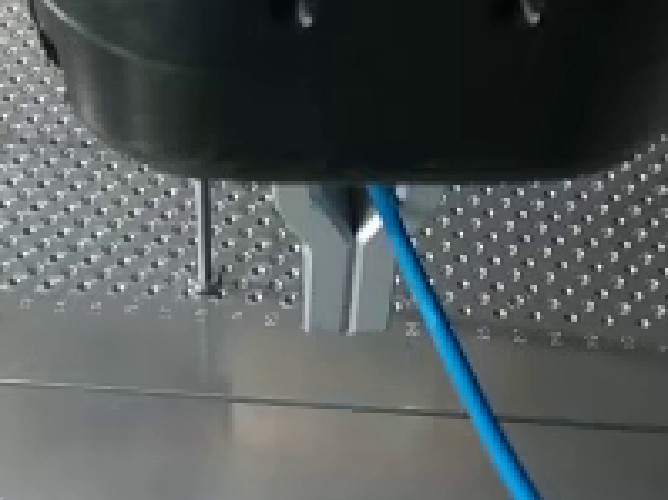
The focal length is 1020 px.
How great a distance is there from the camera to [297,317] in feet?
1.898

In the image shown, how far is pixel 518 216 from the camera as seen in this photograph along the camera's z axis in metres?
0.645

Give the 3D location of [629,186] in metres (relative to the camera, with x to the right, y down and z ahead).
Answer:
(0.189, -0.041, 0.670)

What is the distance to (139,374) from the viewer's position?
54.4 cm

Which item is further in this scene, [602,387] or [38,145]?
[38,145]

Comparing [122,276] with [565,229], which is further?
[565,229]

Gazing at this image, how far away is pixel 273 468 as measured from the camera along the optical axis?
513 millimetres

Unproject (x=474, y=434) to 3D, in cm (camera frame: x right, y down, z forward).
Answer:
(7.3, 9.6, 53.6)

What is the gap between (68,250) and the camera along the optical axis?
599 mm

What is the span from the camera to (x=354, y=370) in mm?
557

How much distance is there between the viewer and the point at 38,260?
0.592m

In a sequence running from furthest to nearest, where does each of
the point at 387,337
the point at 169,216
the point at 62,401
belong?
the point at 169,216 → the point at 387,337 → the point at 62,401

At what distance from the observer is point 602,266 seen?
2.041 feet

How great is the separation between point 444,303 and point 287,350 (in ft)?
0.322

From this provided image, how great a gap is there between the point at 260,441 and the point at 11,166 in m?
0.256

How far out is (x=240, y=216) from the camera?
24.70 inches

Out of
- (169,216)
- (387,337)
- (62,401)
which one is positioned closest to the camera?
(62,401)

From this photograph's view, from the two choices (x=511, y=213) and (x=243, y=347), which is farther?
(x=511, y=213)

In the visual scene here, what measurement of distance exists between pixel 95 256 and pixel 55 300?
0.039 m

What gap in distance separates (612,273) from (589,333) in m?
0.051

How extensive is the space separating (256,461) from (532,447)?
0.465 ft

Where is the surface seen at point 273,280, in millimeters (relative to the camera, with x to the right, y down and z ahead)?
(-35, 18, 595)

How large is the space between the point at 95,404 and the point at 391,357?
0.531ft
